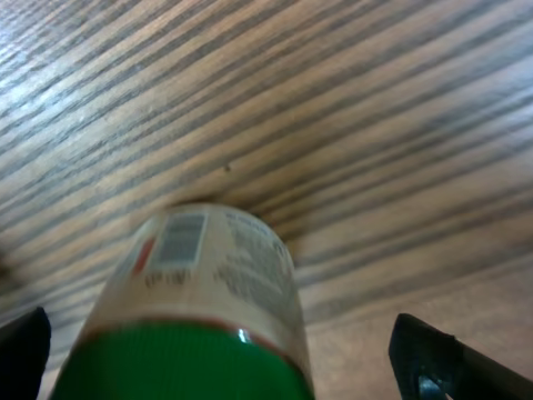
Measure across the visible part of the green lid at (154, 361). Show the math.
Actual size: about 4.6 cm
Endpoints: (69, 361), (283, 361)
Size in pixels = 283 - 69 = 214 px
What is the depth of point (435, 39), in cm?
10.4
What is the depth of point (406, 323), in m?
0.087
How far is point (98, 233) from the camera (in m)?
0.146
